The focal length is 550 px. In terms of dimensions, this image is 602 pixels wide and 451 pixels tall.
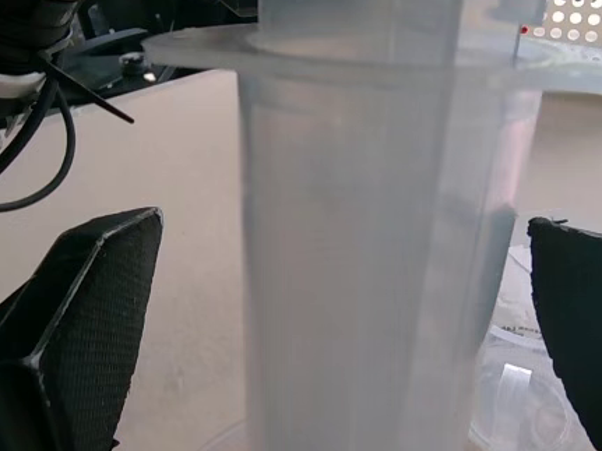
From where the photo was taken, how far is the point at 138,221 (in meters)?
0.090

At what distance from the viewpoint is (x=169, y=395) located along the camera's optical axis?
0.274 meters

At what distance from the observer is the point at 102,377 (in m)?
0.075

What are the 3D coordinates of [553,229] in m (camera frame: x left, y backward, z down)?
(-0.042, -0.093, 0.001)

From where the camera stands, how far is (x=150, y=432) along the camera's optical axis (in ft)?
0.850

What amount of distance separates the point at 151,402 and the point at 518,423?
167 mm

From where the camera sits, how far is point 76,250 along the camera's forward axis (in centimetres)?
7.5

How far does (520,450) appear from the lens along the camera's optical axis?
0.218m

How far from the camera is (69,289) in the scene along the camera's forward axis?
0.068 metres

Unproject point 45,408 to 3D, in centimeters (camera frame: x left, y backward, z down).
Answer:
(2.9, -6.2, 2.1)

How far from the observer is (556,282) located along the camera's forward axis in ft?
0.300

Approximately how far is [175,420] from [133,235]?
0.652 ft

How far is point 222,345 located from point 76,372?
0.759 ft

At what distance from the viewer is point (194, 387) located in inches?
10.82

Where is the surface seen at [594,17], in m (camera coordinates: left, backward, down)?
(-0.236, -0.443, -0.168)
